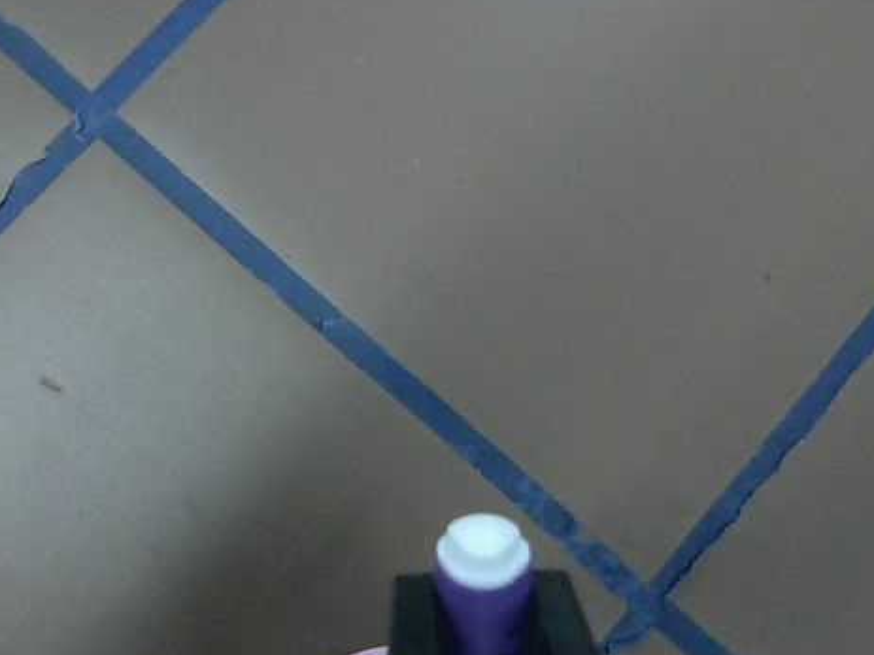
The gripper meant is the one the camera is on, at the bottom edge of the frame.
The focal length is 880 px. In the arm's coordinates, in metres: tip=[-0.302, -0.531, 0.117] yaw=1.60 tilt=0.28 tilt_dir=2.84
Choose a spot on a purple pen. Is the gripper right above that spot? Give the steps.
Purple pen: at (486, 582)
Where the gripper would land: (480, 626)
Error right in the image ≈ -0.001 m
Error up in the image ≈ 0.010 m
Image right, in the arm's axes = (cos(yaw), sin(yaw)) = (cos(1.60), sin(1.60)) = (-0.029, 1.000)
Image up, in the arm's axes = (-sin(yaw), cos(yaw)) = (-1.000, -0.029)
Move = error right × image right + error up × image up = -0.001 × (-0.029, 1.000) + 0.010 × (-1.000, -0.029) = (-0.010, -0.001) m
Target = tip + move = (-0.302, -0.531) + (-0.010, -0.001) = (-0.312, -0.532) m
Distance to move = √((-0.010)² + (-0.001)²) = 0.010 m
Lined up (within 0.02 m)? 0.010 < 0.02, so yes
